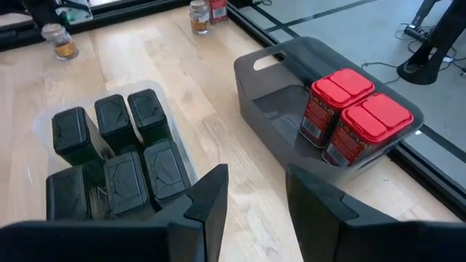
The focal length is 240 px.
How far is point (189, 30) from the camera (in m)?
0.519
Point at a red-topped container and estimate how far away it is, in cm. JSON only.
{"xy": [340, 89], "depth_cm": 26.5}
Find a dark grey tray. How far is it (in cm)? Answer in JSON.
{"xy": [272, 86], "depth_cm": 38.5}
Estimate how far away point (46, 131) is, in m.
0.344
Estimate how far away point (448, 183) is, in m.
0.267
